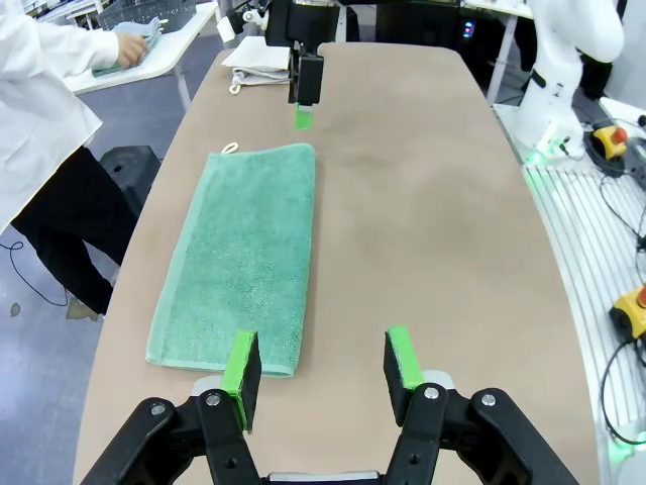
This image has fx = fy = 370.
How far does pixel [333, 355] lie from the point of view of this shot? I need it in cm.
38.0 centimetres.

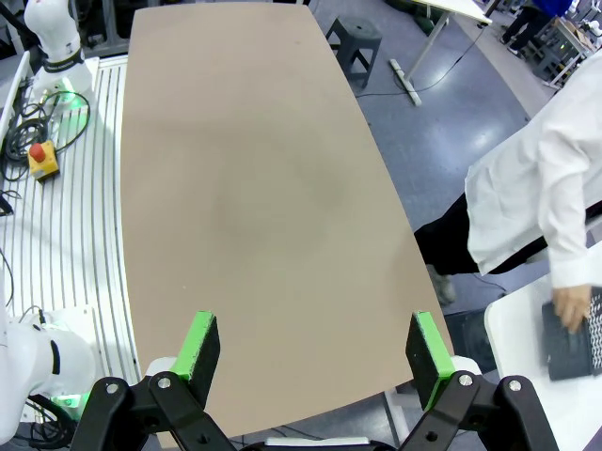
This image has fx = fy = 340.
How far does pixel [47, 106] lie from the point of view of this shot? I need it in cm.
73.7 centimetres.

